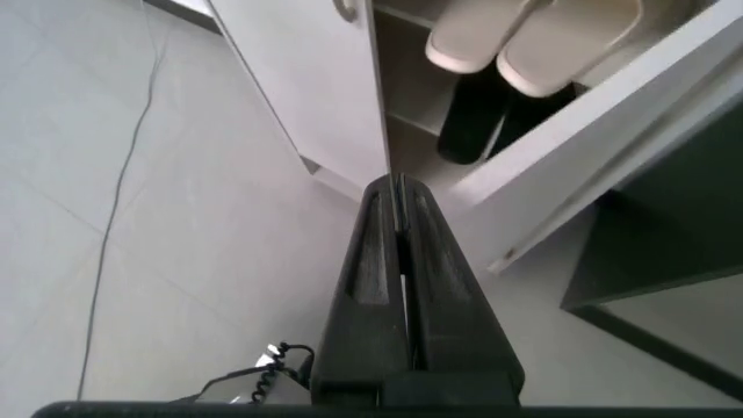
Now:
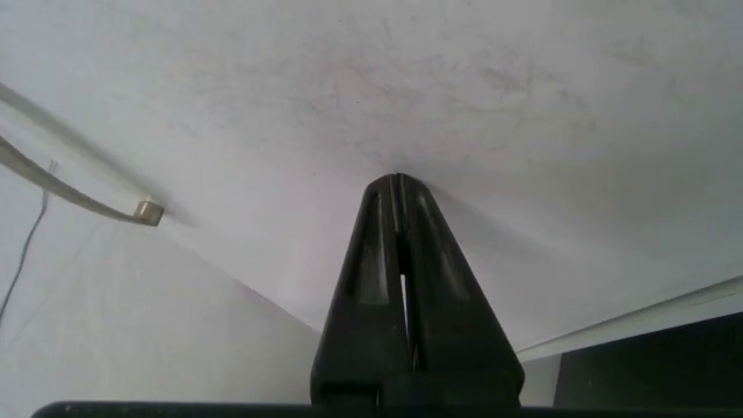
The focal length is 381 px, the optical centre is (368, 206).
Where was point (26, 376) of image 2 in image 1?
[141, 227]
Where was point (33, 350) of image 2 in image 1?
[146, 208]
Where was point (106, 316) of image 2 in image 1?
[203, 190]
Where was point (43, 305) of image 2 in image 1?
[153, 176]
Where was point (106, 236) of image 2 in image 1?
[203, 127]
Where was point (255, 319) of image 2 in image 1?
[325, 208]
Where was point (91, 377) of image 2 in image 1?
[190, 235]
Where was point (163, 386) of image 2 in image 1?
[247, 248]
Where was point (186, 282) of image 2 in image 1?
[269, 172]
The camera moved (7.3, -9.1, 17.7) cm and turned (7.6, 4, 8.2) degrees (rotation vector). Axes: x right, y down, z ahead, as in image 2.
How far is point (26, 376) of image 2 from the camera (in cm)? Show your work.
In image 1: (141, 227)
Lens distortion: small
Corrected for the turn = (141, 227) rotated by (-7.6, -4, -8.2) degrees = (107, 317)
Parallax in x = 107 - 26 = 81 px
Pixels from centre = 107 - 368 = -261 px
Depth = (focal length * move right - pixels from centre * move ahead) / parallax = (381 * 7.3 - (-261) * 17.7) / 81 = (2781.3 - (-4619.7)) / 81 = 7401 / 81 = 91.4 cm
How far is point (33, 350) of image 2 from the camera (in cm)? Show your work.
In image 1: (146, 208)
Lens distortion: small
Corrected for the turn = (146, 208) rotated by (-7.6, -4, -8.2) degrees = (111, 296)
Parallax in x = 111 - 33 = 78 px
Pixels from centre = 111 - 368 = -257 px
Depth = (focal length * move right - pixels from centre * move ahead) / parallax = (381 * 7.3 - (-257) * 17.7) / 78 = (2781.3 - (-4548.9)) / 78 = 7330.2 / 78 = 94.0 cm
